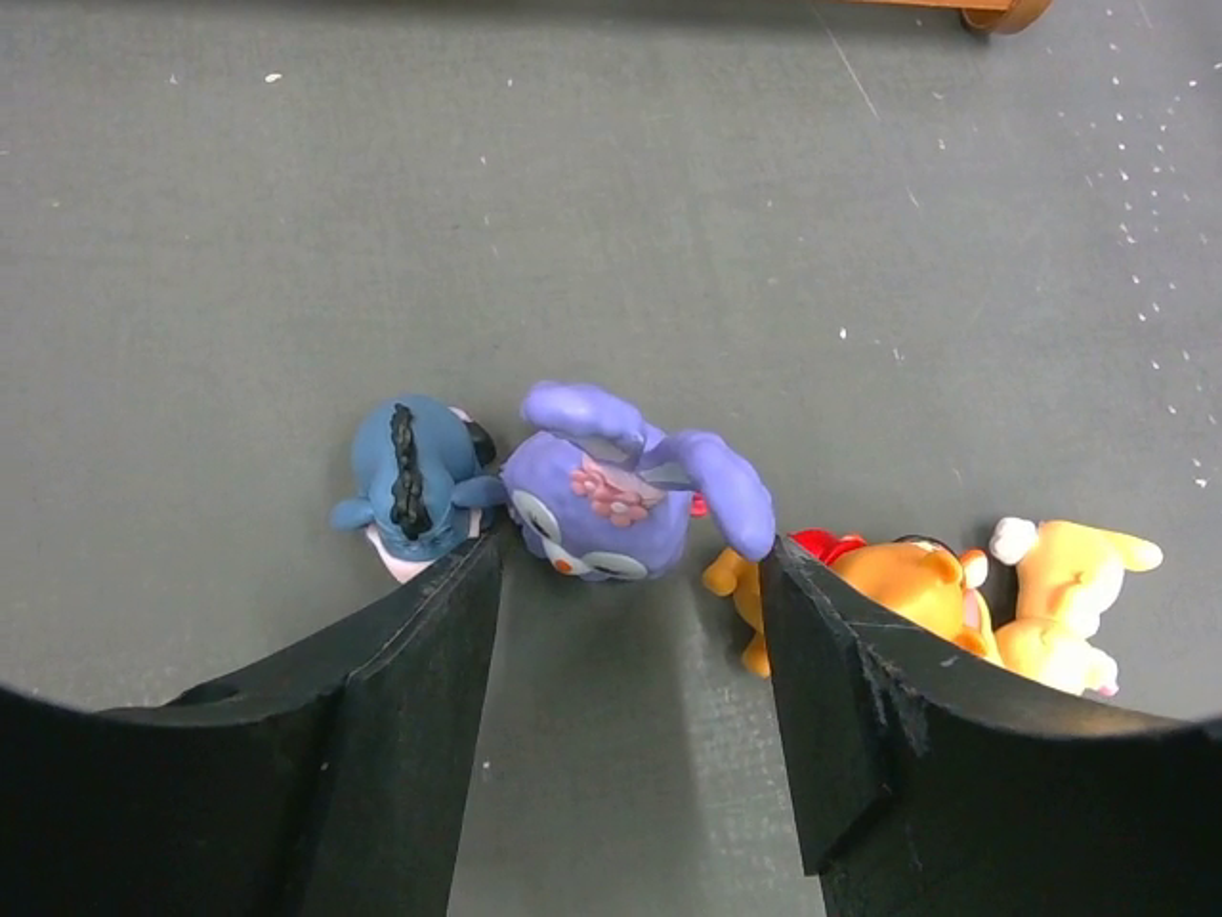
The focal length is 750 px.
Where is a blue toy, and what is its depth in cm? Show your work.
Location: (426, 491)
Endpoints: (355, 434), (477, 534)
Apparent size = sqrt((477 - 355)**2 + (534 - 434)**2) = 158 px
Real size ~ 3.1 cm
Depth = focal length * real size / apparent size = 750 * 3.1 / 158 = 14.7 cm
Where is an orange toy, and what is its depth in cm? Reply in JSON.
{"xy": [1072, 564], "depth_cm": 17.1}
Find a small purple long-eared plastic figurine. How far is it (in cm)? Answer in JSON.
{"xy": [600, 486], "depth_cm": 13.5}
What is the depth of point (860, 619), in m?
0.10
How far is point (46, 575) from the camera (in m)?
0.15
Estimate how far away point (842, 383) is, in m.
0.20
